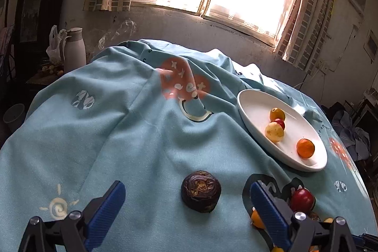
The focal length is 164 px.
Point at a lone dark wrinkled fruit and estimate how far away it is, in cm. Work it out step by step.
Position in the image: (201, 195)
Edge pixels: (181, 183), (219, 198)
Size in the image = sqrt((219 - 181)**2 + (198 - 183)**2) = 41 px
True size ~ 4.3 cm
Distance = focal length * true size / size in the image = 164 * 4.3 / 41 = 17.2 cm
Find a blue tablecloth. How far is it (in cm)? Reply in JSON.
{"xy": [107, 132], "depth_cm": 19.3}
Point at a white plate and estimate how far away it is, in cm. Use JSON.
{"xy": [251, 108], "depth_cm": 35.5}
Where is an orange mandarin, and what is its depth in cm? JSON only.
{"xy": [304, 148], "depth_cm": 26.6}
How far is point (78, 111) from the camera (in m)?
0.20
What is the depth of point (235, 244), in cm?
14.4
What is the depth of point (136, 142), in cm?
19.2
